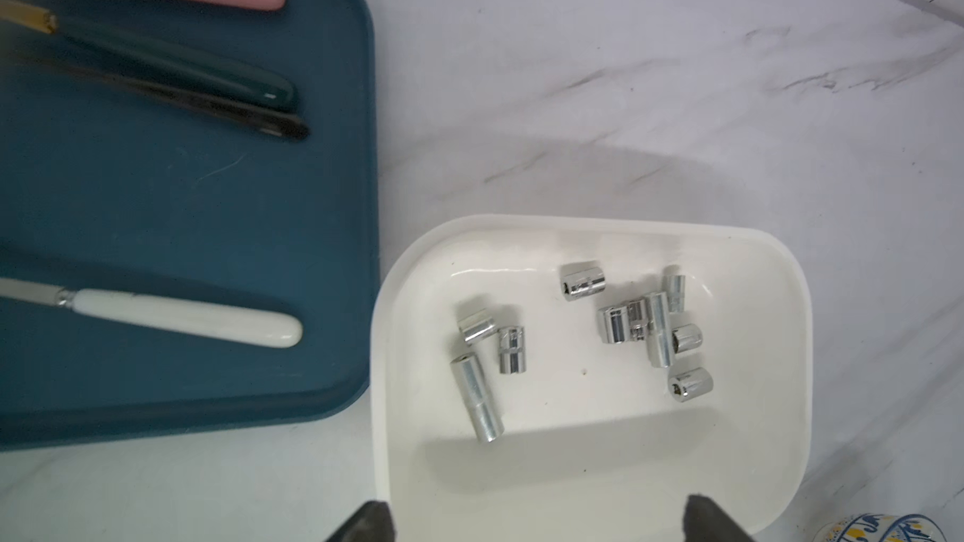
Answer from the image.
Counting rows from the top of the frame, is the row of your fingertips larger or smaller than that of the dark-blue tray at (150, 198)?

Larger

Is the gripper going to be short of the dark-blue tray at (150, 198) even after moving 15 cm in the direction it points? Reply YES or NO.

NO

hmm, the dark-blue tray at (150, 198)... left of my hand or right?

Left!

